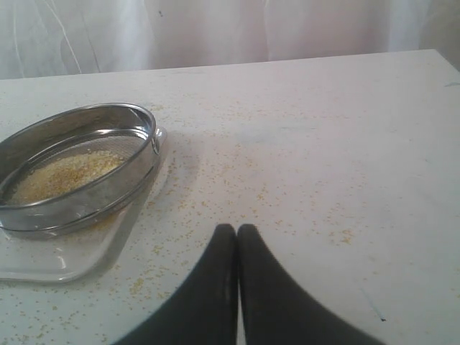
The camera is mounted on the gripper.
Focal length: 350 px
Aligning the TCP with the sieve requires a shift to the left.
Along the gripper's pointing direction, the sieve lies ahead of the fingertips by 15.4 inches.
